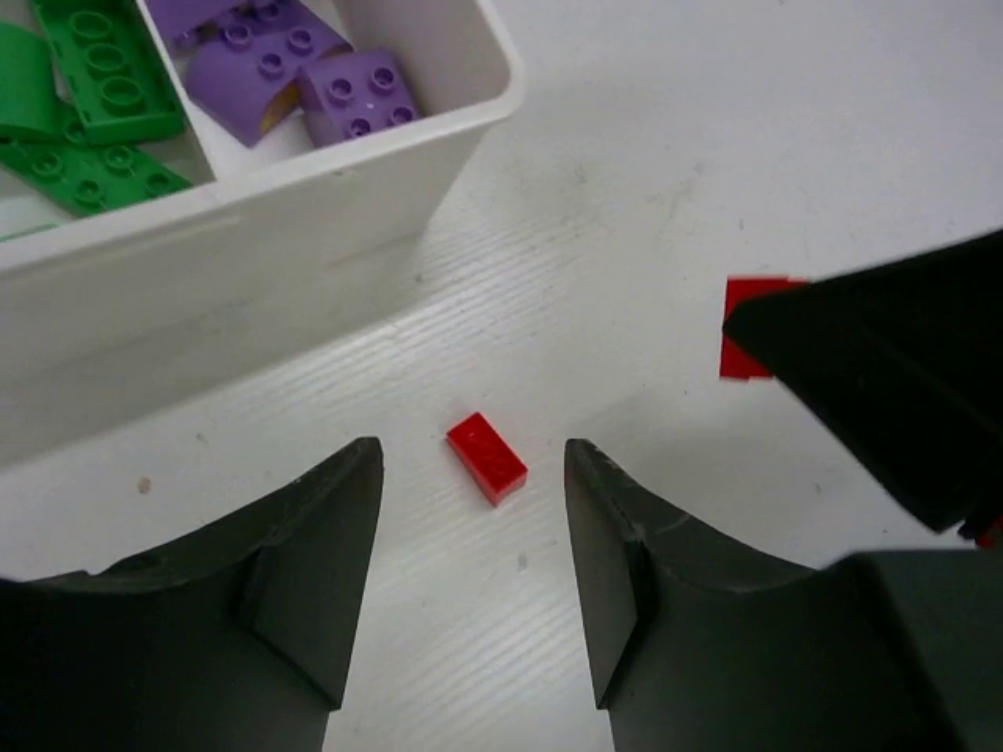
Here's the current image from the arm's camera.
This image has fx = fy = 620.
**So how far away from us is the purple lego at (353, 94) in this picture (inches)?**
Looks like 8.4 inches.

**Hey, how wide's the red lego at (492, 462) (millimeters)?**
Around 17 millimeters across.

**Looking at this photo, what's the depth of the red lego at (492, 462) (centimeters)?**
Maybe 23.7 centimeters.

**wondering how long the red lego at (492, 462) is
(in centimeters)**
Probably 3.3 centimeters.

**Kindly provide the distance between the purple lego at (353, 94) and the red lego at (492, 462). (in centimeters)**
About 14.2 centimeters.

